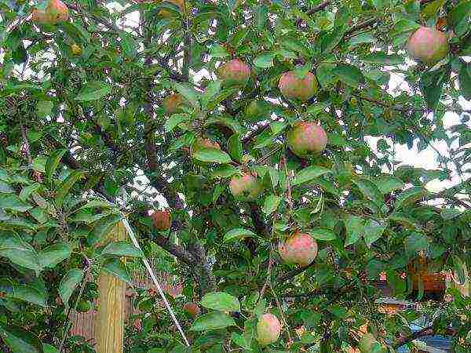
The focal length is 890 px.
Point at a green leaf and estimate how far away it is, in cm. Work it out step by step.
Pixel: (212, 322)
Edges: (191, 325), (233, 319)
Span in pixels = sqrt((233 - 191)^2 + (325 - 319)^2) = 42 px
Real span: about 6.9 cm
Distance from the camera = focal length * real span / span in pixels = 890 * 6.9 / 42 = 146.2 cm
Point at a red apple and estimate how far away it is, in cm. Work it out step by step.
Pixel: (297, 86)
Edges: (278, 85), (317, 88)
Span in pixels = sqrt((317 - 278)^2 + (88 - 85)^2) = 39 px
Real span: about 7.2 cm
Distance from the camera = focal length * real span / span in pixels = 890 * 7.2 / 39 = 164.3 cm
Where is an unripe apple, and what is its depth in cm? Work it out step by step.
Pixel: (307, 139)
Edges: (287, 138), (326, 138)
Span in pixels = 326 - 287 = 39 px
Real span: about 7.1 cm
Distance from the camera = focal length * real span / span in pixels = 890 * 7.1 / 39 = 162.0 cm
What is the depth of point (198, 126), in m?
1.710
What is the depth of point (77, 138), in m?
2.441
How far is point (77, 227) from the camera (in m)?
1.489
